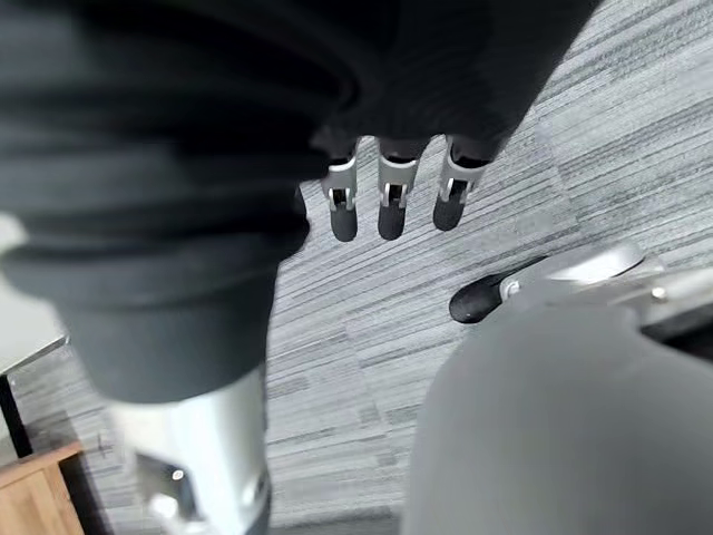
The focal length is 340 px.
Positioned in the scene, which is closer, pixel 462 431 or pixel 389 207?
pixel 462 431

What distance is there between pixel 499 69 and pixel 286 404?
0.794m

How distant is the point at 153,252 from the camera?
0.160ft

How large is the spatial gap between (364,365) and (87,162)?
0.674m

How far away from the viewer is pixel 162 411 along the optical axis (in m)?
0.063

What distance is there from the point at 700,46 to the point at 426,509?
687 mm

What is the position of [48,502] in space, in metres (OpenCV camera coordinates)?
(-0.824, 0.610, 0.905)

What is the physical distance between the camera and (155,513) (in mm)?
69

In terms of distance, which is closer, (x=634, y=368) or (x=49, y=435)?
(x=634, y=368)

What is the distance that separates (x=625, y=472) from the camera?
2.98 inches

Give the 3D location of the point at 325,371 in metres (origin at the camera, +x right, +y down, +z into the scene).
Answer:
(-0.046, 0.195, 0.719)

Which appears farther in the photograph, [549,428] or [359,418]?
[359,418]

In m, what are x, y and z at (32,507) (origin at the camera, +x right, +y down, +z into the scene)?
(-0.840, 0.606, 0.872)

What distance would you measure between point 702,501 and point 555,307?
11.8cm

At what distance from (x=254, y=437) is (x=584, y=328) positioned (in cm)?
12.2

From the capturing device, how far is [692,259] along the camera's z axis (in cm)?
47.8

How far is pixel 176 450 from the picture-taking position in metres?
0.065

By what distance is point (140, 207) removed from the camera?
46 millimetres

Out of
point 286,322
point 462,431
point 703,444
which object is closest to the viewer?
point 703,444

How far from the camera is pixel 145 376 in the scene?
5.9cm

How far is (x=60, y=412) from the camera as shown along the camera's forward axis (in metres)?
0.967

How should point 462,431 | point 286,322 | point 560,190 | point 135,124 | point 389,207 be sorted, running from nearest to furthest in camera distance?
point 135,124 < point 462,431 < point 389,207 < point 560,190 < point 286,322

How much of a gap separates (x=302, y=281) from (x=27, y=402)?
1.014 metres
